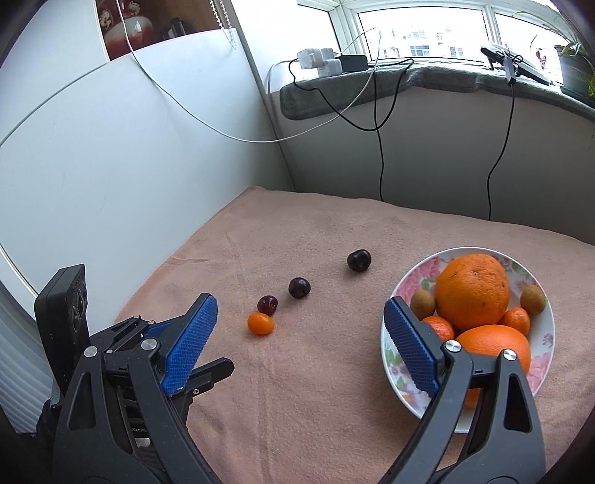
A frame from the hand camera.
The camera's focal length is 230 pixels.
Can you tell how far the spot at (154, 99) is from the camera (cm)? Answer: 28.8cm
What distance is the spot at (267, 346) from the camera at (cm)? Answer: 21.9cm
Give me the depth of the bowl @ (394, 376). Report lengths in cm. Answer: 13.7cm
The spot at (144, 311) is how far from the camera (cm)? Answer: 30.1cm
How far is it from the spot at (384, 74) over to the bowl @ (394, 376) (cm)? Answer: 43.8cm
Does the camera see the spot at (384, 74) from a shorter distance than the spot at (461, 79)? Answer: nope
